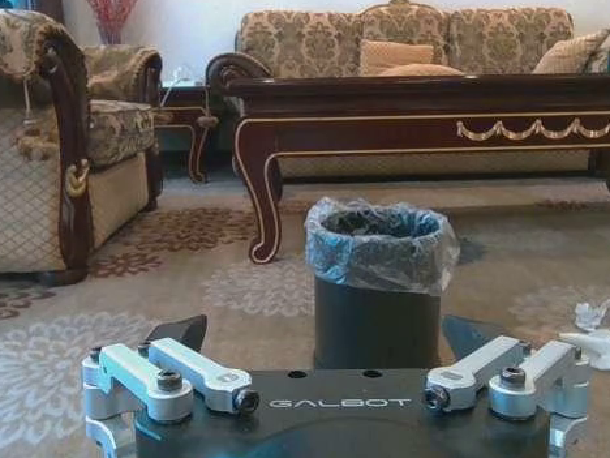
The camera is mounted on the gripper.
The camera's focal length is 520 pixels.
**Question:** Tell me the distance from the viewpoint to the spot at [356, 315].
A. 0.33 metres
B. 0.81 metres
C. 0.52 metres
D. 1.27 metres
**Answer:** B

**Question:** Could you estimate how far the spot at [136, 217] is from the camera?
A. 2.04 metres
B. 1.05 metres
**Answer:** A

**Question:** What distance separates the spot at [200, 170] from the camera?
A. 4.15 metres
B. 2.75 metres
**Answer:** B

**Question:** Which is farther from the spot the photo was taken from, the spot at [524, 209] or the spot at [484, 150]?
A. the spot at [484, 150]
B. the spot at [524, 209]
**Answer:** B

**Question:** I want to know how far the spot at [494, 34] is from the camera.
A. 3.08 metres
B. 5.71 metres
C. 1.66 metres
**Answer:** A

